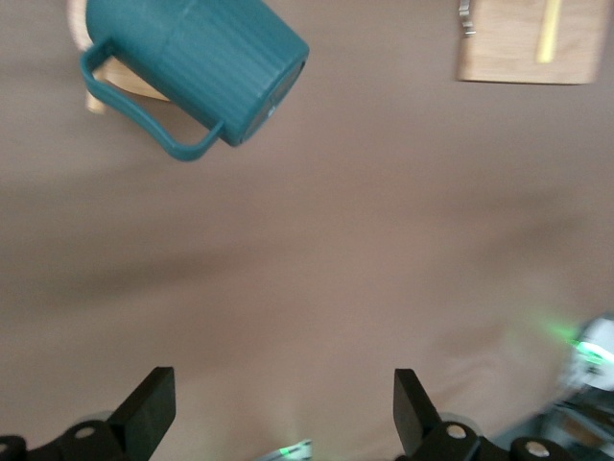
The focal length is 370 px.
I need to point straight at the handle at <186, 153>. How much left/right, how much up/down, in centimeters?
7.5 cm left; 11.0 cm up.
How far forward, along the gripper's axis, is the handle at <186, 153> from the tips of the jaws, in centimeters?
10.0 cm.
